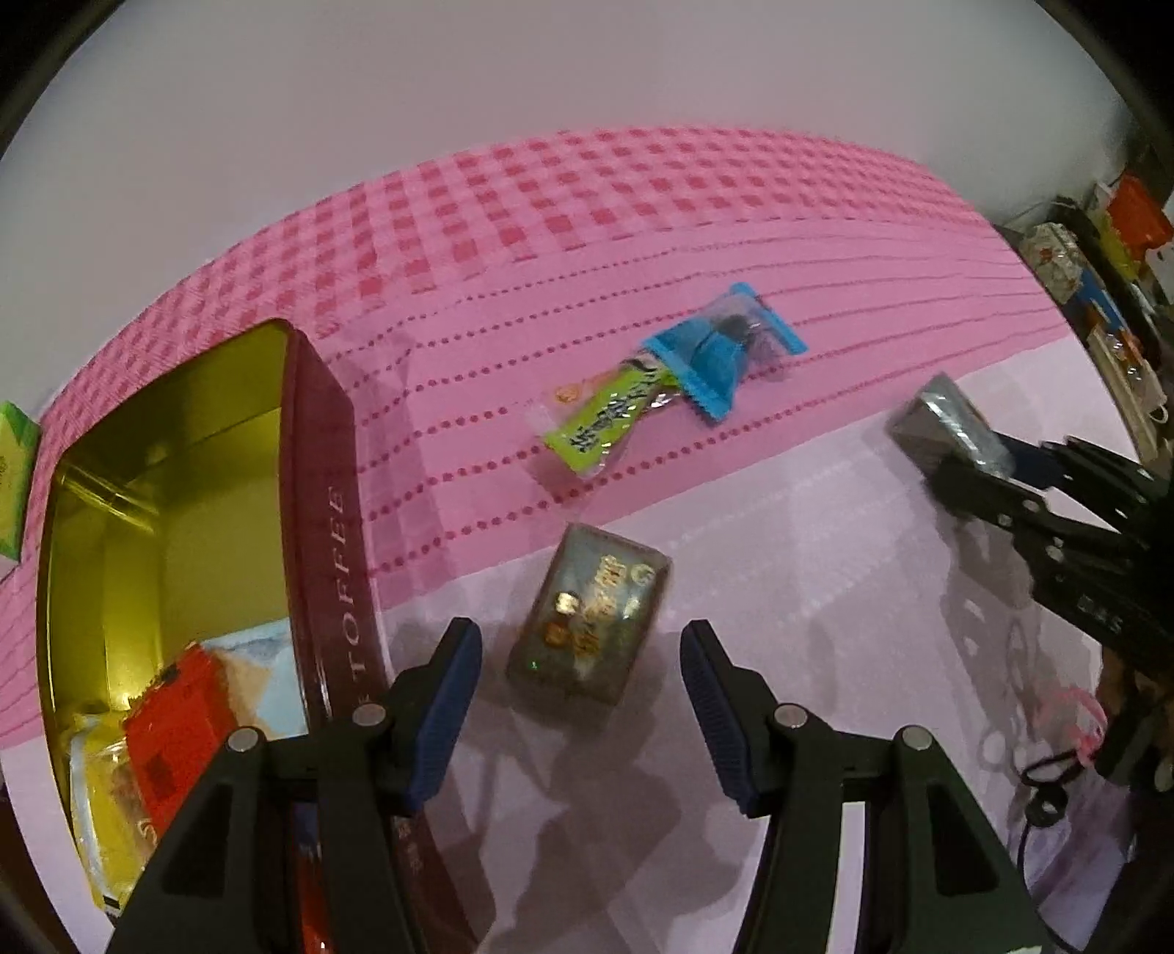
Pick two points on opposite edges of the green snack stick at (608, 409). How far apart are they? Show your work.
Physical size ≈ 1.5 cm
Edge pixels: (594, 393), (628, 431)
Apparent size = √((628 - 594)² + (431 - 393)²) = 51 px
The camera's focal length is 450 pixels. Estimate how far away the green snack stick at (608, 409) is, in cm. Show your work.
Depth = focal length · physical size / apparent size = 450 · 1.5 / 51 = 13.2 cm
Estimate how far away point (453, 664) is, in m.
0.092
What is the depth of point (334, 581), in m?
0.113
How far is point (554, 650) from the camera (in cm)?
10.8
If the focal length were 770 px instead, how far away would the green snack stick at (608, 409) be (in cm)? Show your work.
Depth = focal length · physical size / apparent size = 770 · 1.5 / 51 = 22.6 cm
